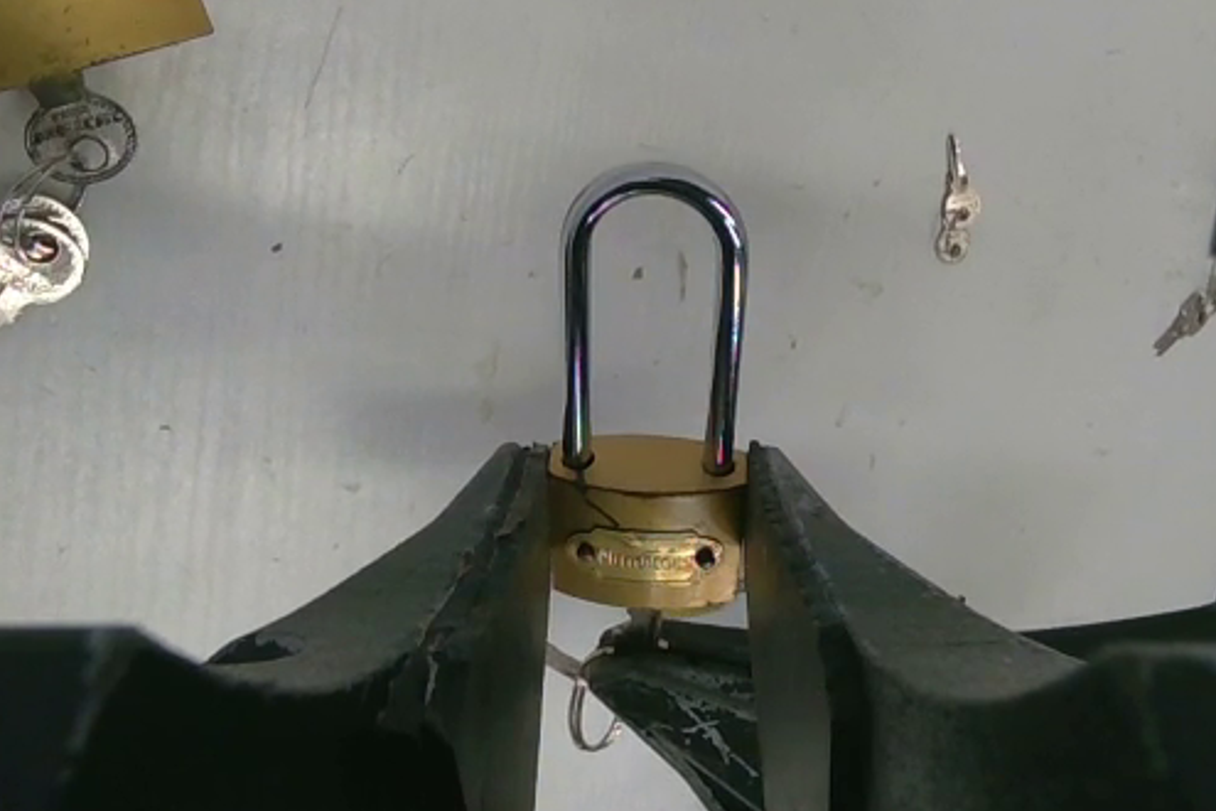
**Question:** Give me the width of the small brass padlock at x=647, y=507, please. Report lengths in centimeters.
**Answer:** About 2.4 centimeters across.

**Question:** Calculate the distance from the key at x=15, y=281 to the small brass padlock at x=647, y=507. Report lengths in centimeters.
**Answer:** Somewhere around 14.4 centimeters.

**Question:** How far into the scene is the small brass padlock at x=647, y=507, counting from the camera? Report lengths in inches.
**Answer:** I'd estimate 5.6 inches.

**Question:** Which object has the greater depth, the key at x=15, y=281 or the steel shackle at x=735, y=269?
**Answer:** The key is deeper.

